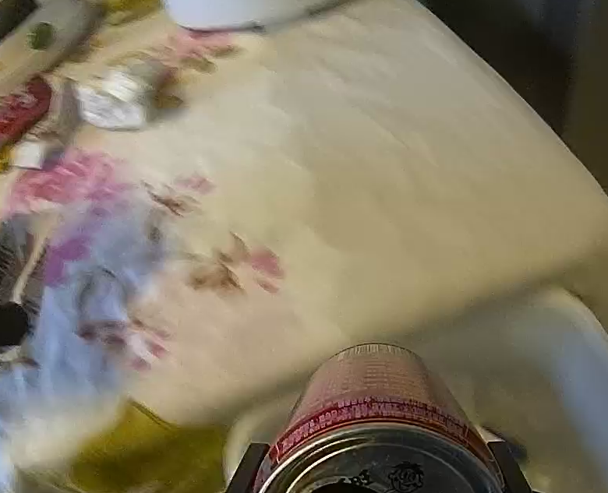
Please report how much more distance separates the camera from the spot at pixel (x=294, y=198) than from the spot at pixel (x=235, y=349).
Approx. 1.9 inches
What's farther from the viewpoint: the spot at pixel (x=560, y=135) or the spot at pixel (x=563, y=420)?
The spot at pixel (x=560, y=135)
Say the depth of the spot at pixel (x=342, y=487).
Approx. 3.1 inches
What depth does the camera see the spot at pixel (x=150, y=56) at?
Approx. 17.0 inches
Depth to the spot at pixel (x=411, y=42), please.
Approx. 13.5 inches
